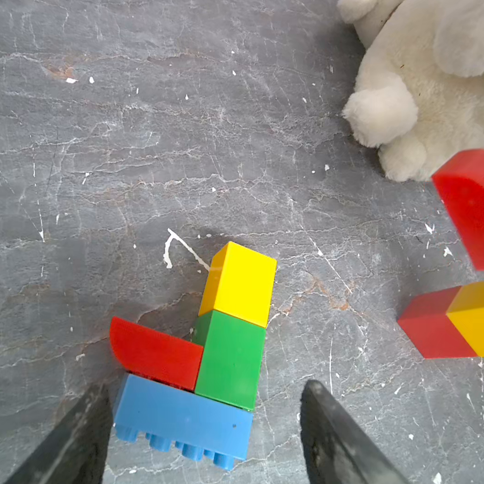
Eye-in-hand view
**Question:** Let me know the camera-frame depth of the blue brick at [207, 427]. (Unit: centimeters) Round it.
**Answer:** roughly 14 centimeters

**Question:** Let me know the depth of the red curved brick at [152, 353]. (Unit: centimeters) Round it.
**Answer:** roughly 15 centimeters

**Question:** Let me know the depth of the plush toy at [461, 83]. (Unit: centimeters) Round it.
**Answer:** roughly 24 centimeters

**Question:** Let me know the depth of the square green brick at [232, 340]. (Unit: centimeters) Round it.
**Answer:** roughly 16 centimeters

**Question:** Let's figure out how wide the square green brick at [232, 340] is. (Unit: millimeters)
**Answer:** roughly 31 millimeters

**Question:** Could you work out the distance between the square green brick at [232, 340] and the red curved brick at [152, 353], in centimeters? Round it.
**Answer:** roughly 4 centimeters

